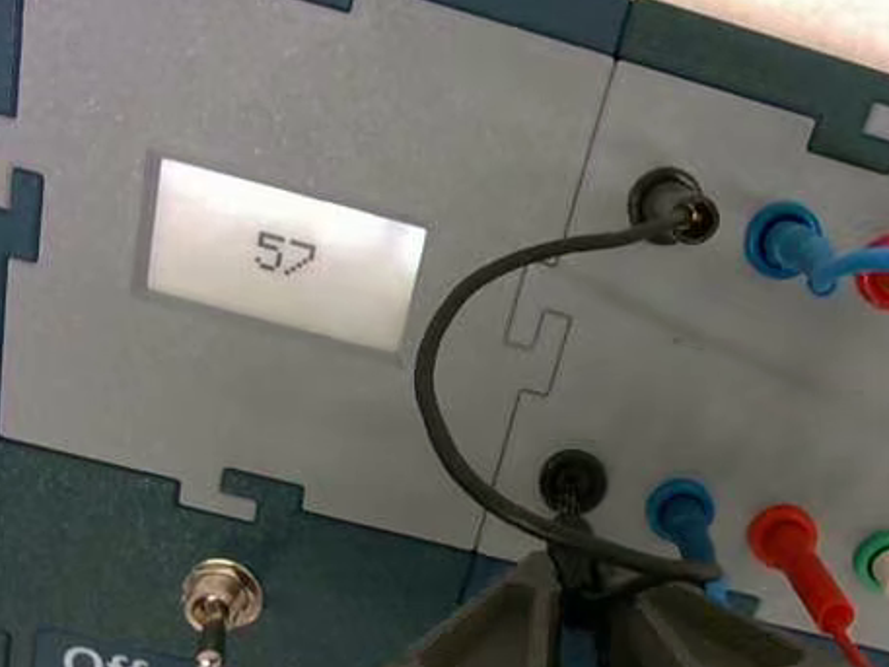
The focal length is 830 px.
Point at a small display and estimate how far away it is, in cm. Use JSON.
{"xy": [273, 255], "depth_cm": 15.4}
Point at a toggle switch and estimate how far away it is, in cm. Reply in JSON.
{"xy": [220, 586], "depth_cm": 17.2}
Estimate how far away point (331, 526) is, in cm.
17.3
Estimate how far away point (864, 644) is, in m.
0.183
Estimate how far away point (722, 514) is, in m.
0.172
